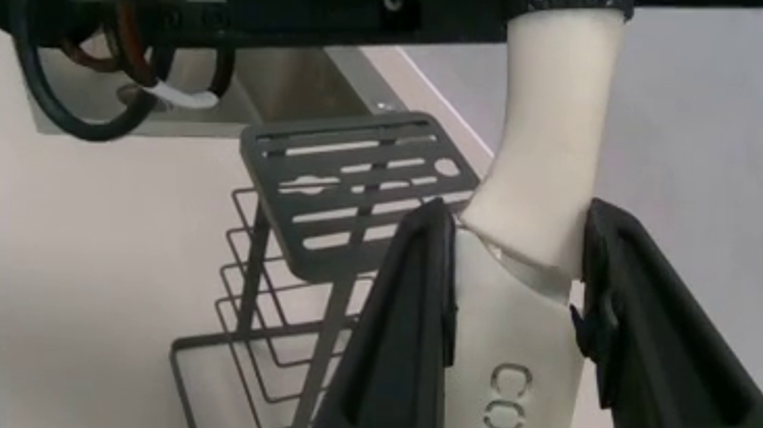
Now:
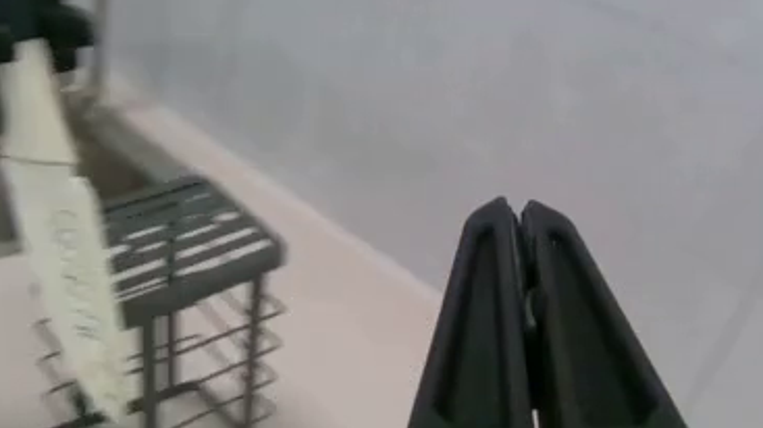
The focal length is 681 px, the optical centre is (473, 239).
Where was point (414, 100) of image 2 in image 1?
[658, 68]
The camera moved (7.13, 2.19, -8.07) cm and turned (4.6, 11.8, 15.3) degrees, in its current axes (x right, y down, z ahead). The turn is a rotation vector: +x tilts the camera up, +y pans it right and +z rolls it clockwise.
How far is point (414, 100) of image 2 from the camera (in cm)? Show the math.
In image 1: (658, 68)
Lens distortion: small
Without the rotation = (658, 68) rotated by (-4.6, -11.8, -15.3) degrees = (471, 106)
Parallax in x = 471 - 414 = 57 px
Pixels from centre = 471 - 473 = -2 px
Depth = (focal length × move right - pixels from centre × move ahead) / parallax = (681 × 7.13 - (-2) × (-8.07)) / 57 = (4855.53 - 16.14) / 57 = 4839.39 / 57 = 84.9 cm
